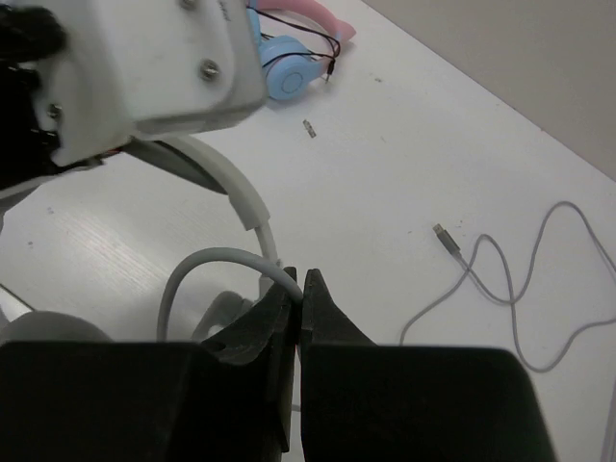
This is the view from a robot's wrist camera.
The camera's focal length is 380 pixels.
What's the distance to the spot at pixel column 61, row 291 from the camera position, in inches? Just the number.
15
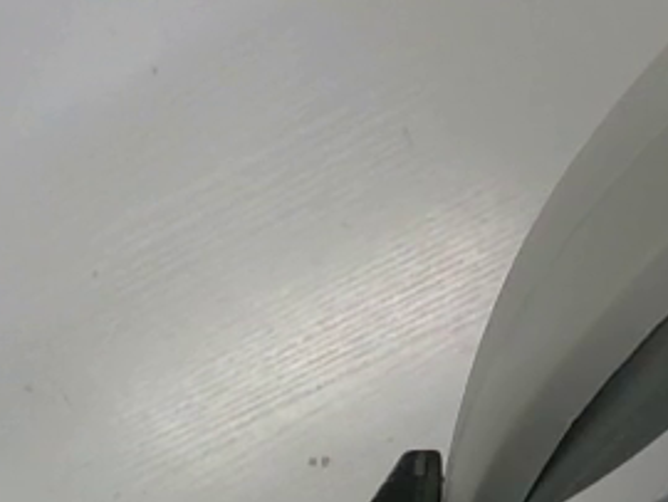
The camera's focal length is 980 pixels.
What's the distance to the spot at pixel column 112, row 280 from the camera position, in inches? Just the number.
17
